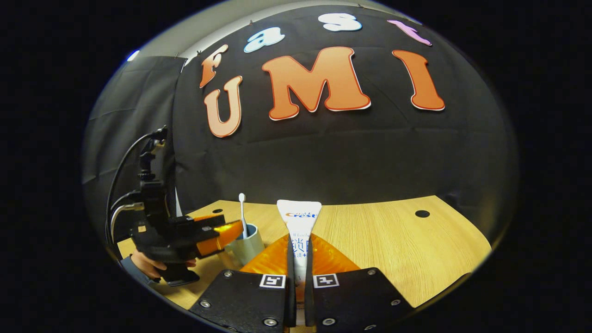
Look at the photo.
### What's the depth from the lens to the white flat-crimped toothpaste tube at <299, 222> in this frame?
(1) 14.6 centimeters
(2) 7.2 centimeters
1

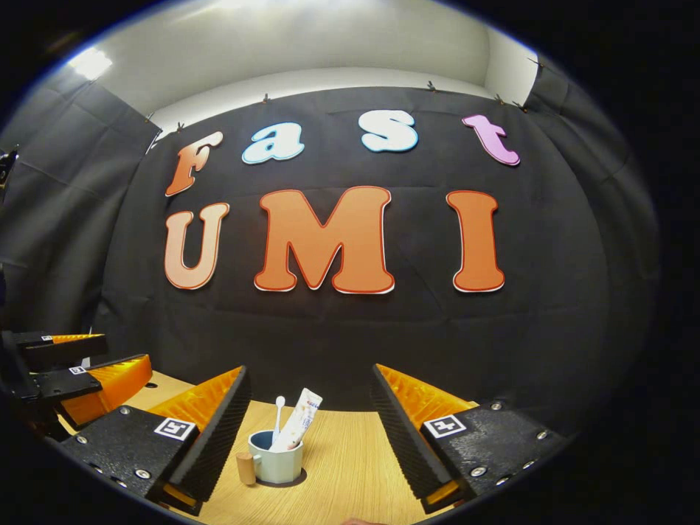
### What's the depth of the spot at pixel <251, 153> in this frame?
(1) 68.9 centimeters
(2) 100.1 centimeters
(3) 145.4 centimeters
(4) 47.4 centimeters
1

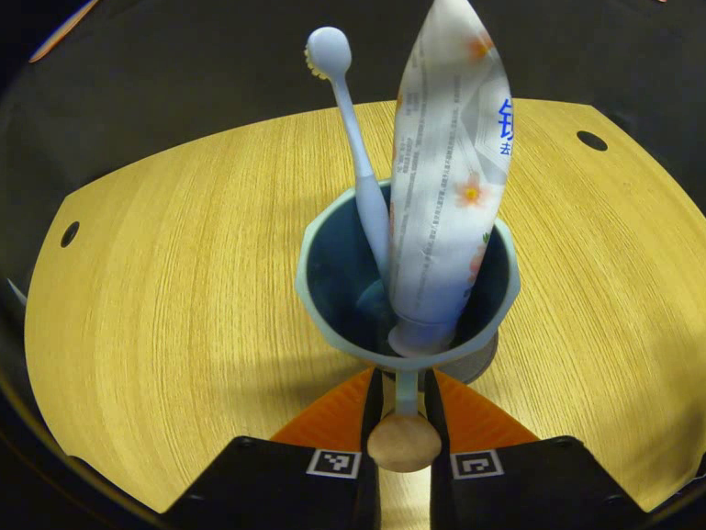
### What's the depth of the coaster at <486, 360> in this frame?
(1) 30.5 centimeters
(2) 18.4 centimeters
2

